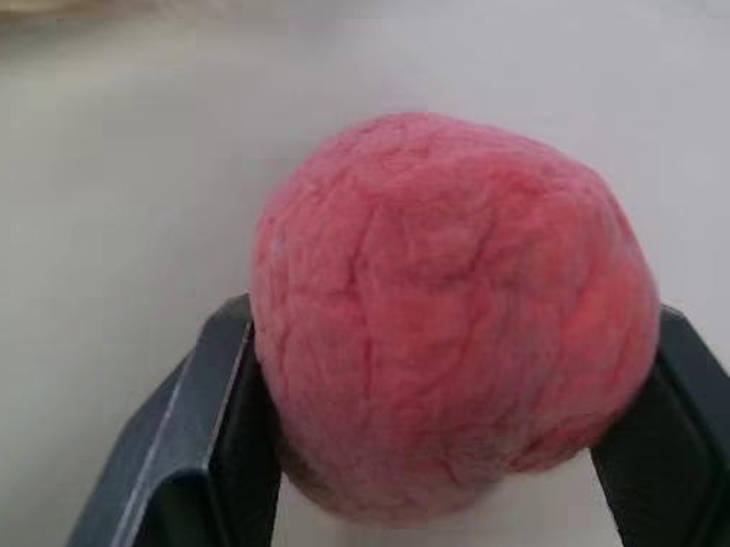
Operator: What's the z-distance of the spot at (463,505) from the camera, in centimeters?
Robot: Approx. 6.7 centimeters
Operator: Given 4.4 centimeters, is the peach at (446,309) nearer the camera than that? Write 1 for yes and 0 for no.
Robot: 0
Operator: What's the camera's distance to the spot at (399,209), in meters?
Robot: Approx. 0.060 meters
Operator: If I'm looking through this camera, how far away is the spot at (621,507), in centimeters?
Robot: Approx. 7.3 centimeters
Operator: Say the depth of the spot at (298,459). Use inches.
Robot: Approx. 2.8 inches
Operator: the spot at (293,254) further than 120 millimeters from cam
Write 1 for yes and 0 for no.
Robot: 0
